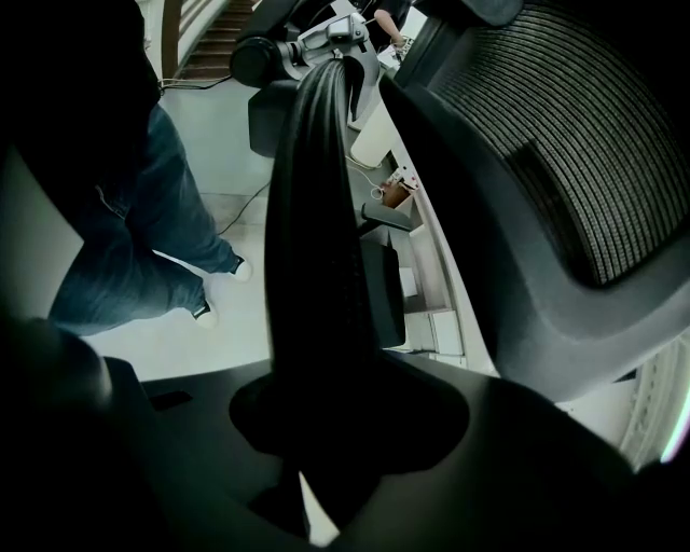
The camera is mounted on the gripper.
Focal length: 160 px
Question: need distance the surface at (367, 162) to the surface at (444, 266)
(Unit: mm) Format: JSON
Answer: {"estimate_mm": 1036}

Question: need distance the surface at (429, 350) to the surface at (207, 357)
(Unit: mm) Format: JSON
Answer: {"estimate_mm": 1193}

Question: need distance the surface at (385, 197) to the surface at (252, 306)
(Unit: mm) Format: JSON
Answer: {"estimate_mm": 1213}

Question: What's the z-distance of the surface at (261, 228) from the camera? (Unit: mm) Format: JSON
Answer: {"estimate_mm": 1020}

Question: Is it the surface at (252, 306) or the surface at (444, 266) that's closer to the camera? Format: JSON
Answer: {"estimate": "surface at (444, 266)"}

